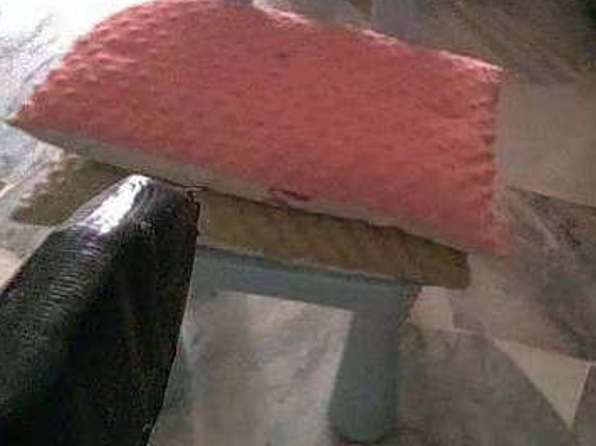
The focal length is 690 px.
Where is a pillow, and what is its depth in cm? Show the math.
Location: (277, 104)
Edge pixels: (63, 56), (497, 160)
Size in the image = √((497 - 63)² + (160 - 56)²) = 446 px
Actual size ≈ 40.7 cm
Depth = focal length · actual size / size in the image = 690 · 40.7 / 446 = 63.0 cm
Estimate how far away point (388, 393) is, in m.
0.794
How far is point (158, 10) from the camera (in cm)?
68.0
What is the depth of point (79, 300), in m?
0.067
